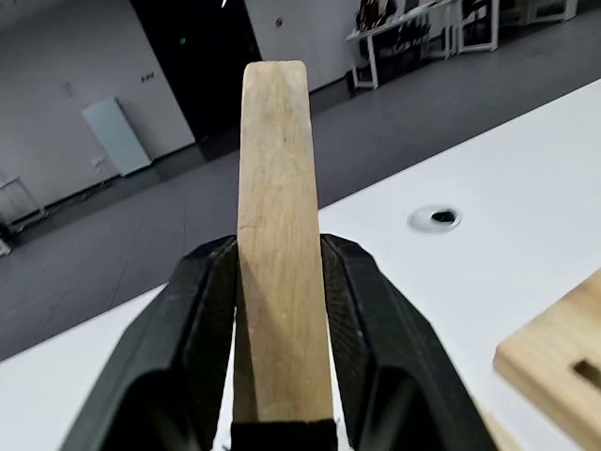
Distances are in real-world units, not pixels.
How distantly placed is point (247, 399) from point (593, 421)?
0.570 ft

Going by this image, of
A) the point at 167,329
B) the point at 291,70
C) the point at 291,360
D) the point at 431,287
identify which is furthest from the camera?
the point at 431,287

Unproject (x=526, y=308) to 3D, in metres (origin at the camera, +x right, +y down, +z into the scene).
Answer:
(0.172, 0.054, 0.213)

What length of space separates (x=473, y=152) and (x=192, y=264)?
1.540ft

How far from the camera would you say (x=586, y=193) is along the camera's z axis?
0.291 m

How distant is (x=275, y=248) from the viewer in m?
0.087

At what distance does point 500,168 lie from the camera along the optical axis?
36.9 centimetres

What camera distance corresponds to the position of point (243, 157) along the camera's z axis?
9.8 cm

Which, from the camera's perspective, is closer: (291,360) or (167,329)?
(167,329)

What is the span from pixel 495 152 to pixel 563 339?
12.57 inches

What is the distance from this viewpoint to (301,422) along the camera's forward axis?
74mm

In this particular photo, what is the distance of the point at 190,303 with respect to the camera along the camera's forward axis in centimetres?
5.9

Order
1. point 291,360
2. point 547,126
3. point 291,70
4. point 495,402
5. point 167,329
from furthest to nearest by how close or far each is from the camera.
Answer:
point 547,126 > point 495,402 > point 291,70 > point 291,360 > point 167,329

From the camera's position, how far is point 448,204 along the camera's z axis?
34.3 cm

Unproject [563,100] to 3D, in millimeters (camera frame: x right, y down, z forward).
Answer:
(440, -224, 462)

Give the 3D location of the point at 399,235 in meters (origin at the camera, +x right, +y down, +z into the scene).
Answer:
(0.118, -0.001, 0.324)

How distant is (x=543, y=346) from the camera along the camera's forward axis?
16.8cm

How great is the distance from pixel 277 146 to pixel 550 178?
37.4 cm

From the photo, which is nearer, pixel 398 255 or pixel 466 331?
pixel 466 331

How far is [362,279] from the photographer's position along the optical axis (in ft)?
0.213

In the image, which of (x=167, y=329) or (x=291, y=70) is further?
(x=291, y=70)

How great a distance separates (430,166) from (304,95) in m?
0.386
